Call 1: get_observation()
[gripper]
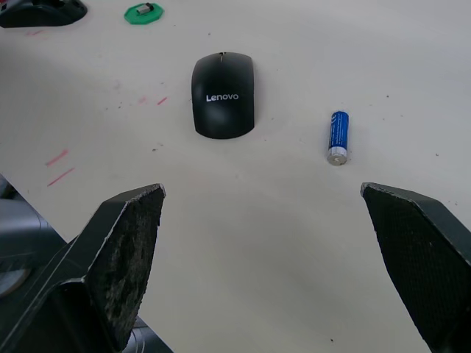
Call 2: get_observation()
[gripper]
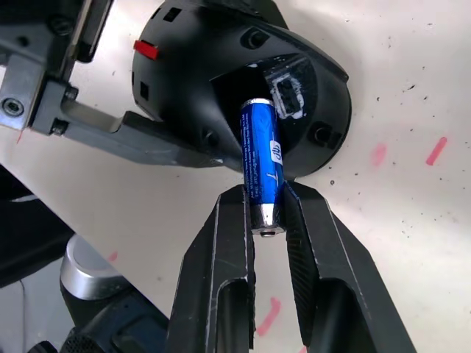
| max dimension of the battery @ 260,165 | 5 centimeters |
